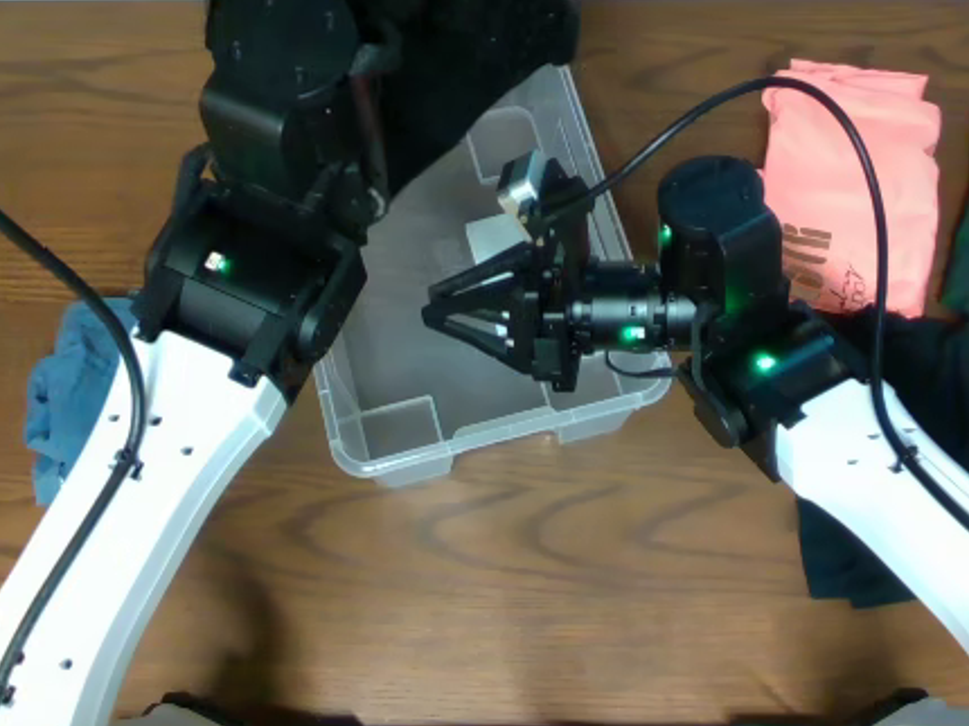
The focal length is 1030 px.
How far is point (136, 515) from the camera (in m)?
0.414
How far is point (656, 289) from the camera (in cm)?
62.0
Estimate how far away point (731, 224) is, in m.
0.545
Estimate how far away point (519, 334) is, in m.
0.654
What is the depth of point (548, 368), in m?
0.643
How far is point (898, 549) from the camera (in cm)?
50.3
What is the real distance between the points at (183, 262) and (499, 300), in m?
0.235
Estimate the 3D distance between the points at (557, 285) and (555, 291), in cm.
0.7
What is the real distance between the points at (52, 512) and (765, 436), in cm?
36.1
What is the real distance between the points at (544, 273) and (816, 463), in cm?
20.0
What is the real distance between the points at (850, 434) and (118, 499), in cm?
35.5
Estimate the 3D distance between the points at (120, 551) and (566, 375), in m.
0.302
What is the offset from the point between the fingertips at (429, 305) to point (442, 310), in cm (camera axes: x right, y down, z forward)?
1.0, 0.4, -1.7
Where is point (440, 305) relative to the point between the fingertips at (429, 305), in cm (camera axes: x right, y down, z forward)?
0.8, 0.1, -1.9
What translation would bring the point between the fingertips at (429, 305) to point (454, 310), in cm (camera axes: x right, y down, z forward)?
1.7, 0.4, -2.1
